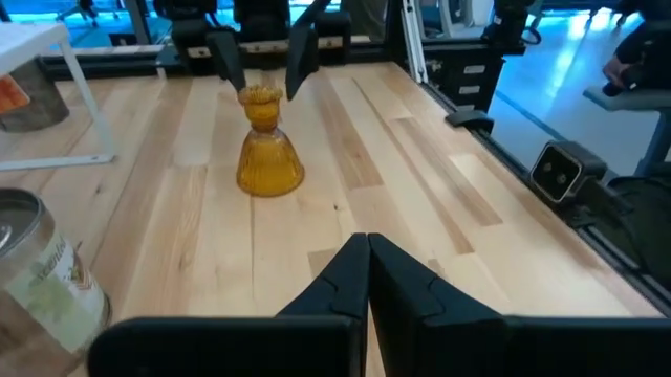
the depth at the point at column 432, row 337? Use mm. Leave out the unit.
54

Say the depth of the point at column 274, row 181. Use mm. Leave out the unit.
344

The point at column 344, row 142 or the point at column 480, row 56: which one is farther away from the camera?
point at column 480, row 56

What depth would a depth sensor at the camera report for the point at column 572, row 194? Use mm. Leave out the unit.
314

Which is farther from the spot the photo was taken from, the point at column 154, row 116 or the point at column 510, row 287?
point at column 154, row 116

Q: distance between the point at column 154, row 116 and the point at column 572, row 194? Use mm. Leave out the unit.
531

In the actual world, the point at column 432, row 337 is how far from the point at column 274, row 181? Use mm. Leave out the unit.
303

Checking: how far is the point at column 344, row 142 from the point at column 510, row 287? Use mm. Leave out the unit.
257

